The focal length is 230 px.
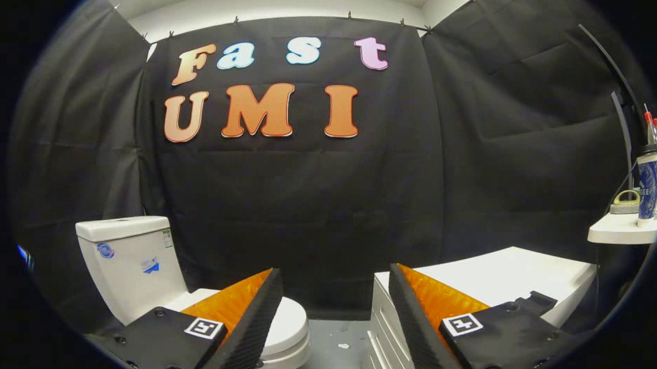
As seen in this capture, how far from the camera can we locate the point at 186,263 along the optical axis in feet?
4.186

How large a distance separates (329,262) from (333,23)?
182.7 cm

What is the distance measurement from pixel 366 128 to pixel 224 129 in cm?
83.5

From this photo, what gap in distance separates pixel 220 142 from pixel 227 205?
427 millimetres

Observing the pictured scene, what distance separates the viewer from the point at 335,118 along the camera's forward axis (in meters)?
1.214

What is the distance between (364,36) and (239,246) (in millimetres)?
1776

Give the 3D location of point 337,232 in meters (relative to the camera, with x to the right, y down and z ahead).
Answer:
(0.053, 0.321, 1.271)

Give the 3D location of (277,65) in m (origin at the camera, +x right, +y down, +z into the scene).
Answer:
(-0.324, -0.836, 1.168)

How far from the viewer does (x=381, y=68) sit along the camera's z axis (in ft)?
3.924

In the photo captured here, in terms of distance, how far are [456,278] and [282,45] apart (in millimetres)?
1618

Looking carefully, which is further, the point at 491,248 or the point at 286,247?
the point at 286,247

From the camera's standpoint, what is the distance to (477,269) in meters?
0.512

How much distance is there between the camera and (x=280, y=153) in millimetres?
1219

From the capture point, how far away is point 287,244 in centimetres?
127.6

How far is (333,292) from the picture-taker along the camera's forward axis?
4.312 feet

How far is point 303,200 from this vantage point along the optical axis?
1251 mm

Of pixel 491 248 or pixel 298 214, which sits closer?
pixel 491 248

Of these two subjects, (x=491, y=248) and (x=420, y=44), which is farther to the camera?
(x=420, y=44)

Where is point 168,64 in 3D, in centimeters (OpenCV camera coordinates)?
(-125.2, -102.9, 112.2)

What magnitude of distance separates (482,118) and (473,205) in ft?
1.736

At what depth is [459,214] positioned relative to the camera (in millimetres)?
1115
